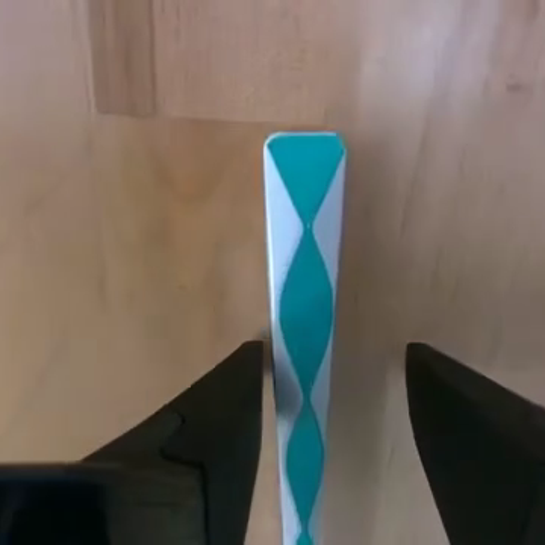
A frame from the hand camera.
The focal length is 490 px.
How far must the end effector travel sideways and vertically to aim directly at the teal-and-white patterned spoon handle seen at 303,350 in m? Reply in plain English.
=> Move 0.008 meters to the left and 0.009 meters up to align with the teal-and-white patterned spoon handle seen at 303,350.
